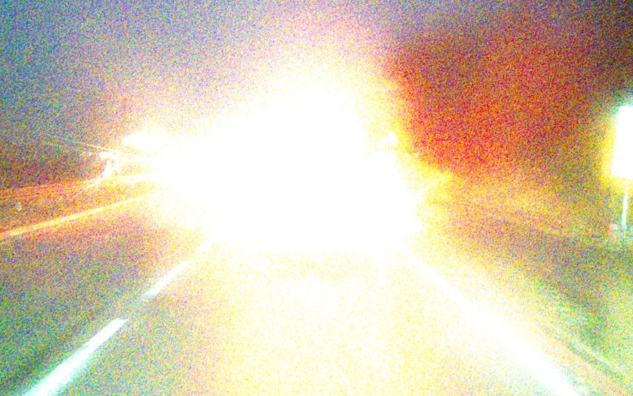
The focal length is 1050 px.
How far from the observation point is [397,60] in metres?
70.8

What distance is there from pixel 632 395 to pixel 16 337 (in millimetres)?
4983

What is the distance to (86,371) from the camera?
735 cm

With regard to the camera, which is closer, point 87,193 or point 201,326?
point 201,326

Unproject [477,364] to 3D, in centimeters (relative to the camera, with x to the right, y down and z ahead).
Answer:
(120, 117, 776)

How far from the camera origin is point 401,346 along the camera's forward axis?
8.38m

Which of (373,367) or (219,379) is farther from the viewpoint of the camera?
(373,367)

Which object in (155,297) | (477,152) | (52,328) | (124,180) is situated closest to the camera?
(52,328)

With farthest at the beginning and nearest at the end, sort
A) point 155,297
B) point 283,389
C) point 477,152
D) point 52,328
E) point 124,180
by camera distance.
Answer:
point 477,152
point 124,180
point 155,297
point 52,328
point 283,389

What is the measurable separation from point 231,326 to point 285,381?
2326 millimetres

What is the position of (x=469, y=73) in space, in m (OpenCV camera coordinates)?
(8.38, -6.48, 56.84)

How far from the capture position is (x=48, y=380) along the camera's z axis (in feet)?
22.8

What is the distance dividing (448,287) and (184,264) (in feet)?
12.8

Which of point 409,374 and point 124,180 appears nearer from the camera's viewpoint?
point 409,374

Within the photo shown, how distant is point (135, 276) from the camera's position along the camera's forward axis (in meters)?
13.1

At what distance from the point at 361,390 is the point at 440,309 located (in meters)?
3.35

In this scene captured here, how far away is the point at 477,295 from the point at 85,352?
5.00 m

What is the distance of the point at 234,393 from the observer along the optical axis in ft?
22.9

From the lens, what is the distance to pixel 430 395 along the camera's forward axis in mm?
6763

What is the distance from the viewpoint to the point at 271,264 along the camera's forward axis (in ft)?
47.6

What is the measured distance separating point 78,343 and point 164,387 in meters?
1.53

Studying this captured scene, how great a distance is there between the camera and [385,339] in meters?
8.66

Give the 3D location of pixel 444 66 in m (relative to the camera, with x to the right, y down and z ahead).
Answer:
(6.96, -6.84, 56.79)
